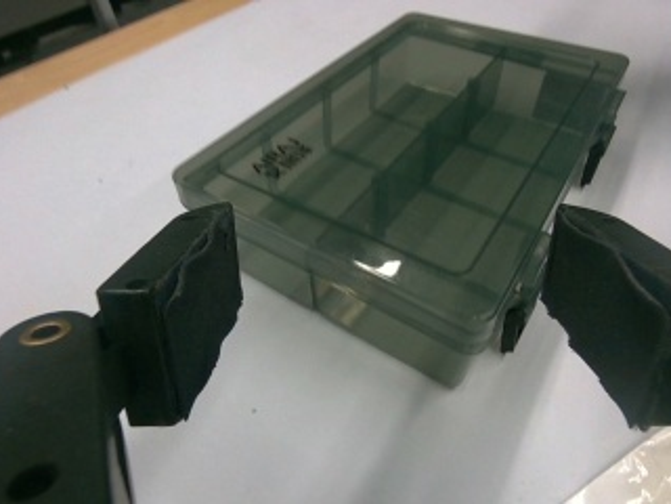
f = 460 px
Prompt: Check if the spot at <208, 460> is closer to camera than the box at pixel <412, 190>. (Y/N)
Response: Y

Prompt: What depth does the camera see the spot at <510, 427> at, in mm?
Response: 154 mm

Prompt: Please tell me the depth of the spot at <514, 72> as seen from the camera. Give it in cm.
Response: 26.5 cm

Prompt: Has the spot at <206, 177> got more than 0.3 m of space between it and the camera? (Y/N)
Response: N

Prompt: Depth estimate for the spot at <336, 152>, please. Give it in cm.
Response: 26.3 cm

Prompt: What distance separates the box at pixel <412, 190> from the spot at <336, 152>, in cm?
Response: 5.9 cm

